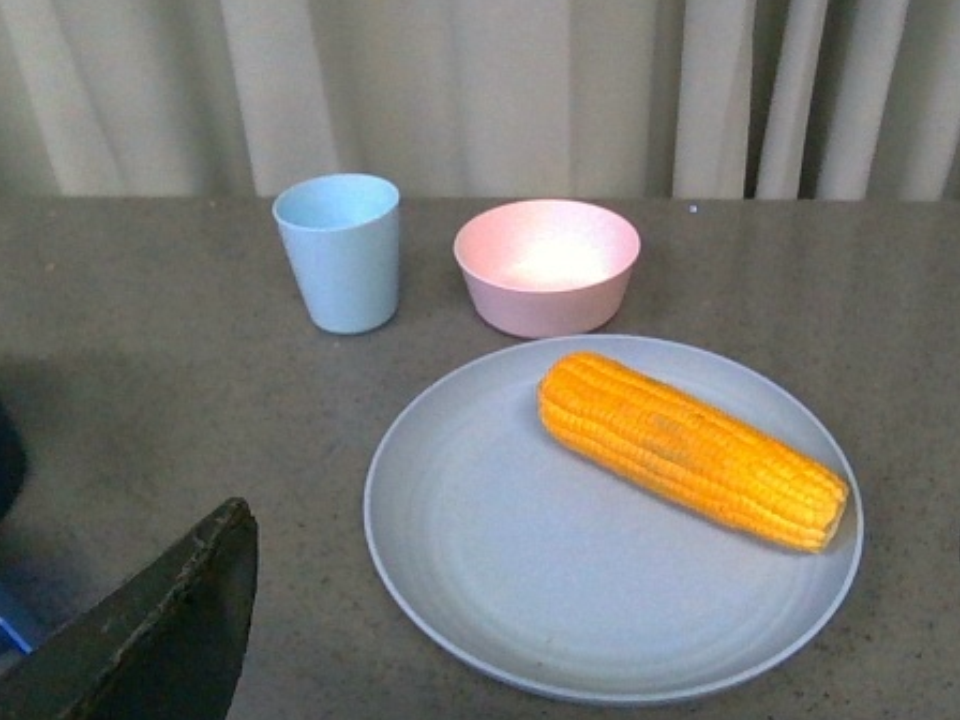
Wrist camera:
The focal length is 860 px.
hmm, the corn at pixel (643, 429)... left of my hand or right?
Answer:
right
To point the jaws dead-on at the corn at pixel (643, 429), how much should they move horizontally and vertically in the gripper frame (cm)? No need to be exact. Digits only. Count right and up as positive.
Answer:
4, -17
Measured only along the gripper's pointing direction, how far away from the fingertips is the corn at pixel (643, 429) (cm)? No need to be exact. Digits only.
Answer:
25
